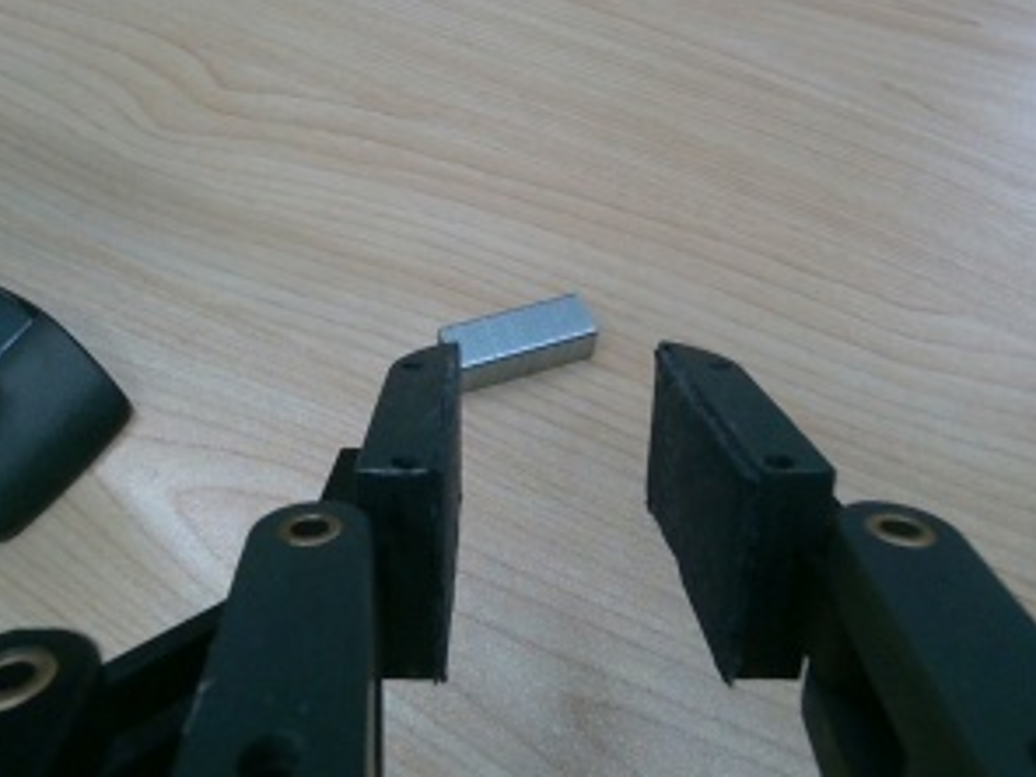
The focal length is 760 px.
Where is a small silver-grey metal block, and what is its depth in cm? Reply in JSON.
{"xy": [516, 337], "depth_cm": 17.3}
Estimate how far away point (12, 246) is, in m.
0.20
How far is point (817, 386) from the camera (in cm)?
18.0
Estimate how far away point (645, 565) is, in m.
0.15
